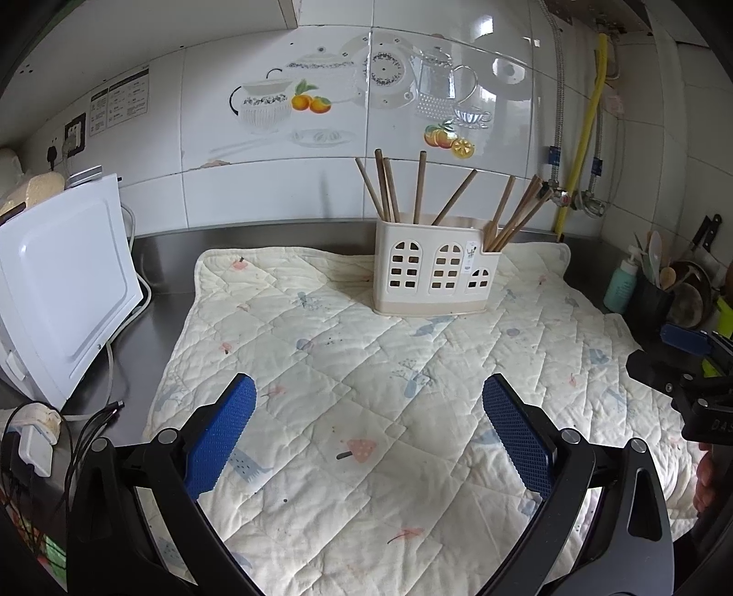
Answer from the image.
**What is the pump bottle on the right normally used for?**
It is used to dispense a liquid such as soap.

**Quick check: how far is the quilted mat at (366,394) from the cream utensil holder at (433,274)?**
It comes to 196 millimetres.

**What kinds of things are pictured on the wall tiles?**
Fruit, pitchers and a plate

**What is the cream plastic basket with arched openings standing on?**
A quilted, patterned mat

